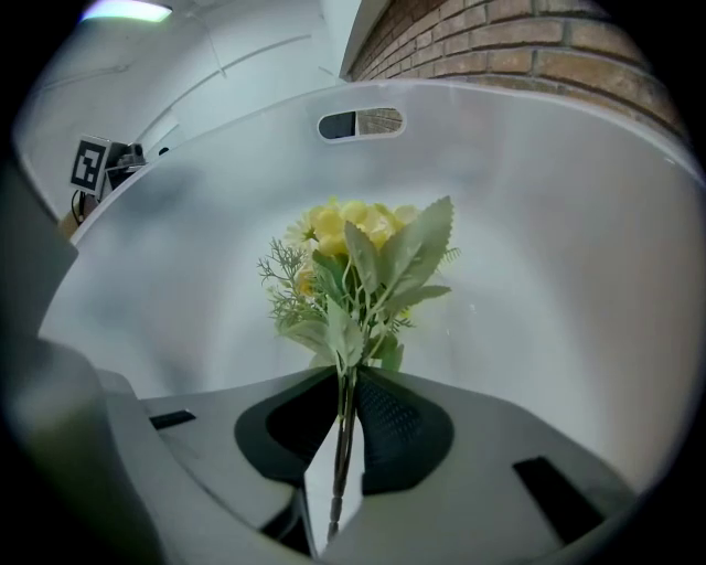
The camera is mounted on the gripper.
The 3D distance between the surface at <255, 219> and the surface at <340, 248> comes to 0.431 metres.
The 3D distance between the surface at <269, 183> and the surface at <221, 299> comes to 0.330 metres.
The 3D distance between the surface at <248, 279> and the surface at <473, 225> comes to 0.471 metres.
